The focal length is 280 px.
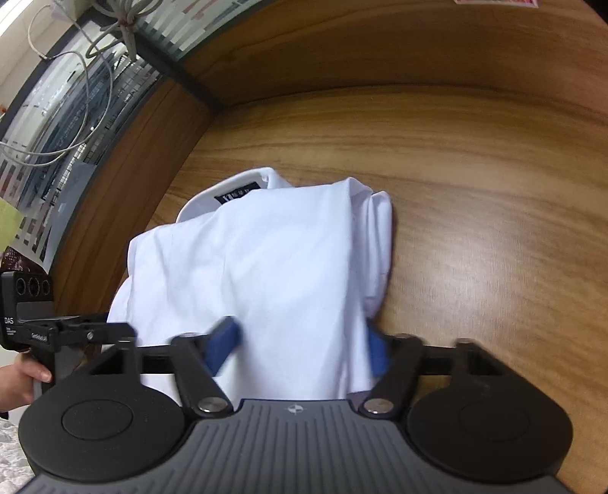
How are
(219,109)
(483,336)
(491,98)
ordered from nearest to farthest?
(483,336), (491,98), (219,109)

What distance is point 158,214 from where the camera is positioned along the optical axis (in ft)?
1.430

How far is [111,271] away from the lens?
42.6 centimetres

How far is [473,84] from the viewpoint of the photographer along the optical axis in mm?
172

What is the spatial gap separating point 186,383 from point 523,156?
22.2 cm

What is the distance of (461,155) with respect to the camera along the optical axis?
0.547 ft

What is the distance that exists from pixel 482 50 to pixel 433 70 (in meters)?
0.056

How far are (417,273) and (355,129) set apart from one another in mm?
153

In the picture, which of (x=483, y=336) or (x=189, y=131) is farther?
(x=189, y=131)

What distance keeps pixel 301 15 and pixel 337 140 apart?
0.453 feet

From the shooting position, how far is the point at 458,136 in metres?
0.172

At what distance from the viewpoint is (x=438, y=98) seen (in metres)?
0.194

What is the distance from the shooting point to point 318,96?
0.978 ft

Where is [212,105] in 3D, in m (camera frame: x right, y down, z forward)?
(-0.149, -0.276, 0.445)

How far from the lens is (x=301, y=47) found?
0.244 meters

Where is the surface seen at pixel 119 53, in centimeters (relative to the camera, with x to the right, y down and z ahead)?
(-30.6, -35.5, 32.1)

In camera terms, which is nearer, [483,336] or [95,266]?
[483,336]

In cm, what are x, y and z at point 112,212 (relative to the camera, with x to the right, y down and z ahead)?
(-30.6, -7.5, 39.9)

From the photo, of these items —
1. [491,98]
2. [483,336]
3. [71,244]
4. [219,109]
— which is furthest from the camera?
[219,109]

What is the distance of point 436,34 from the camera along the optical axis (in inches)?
5.87

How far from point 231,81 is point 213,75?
0.120ft

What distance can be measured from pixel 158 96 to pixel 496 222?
0.506 metres

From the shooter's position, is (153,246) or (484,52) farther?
(153,246)
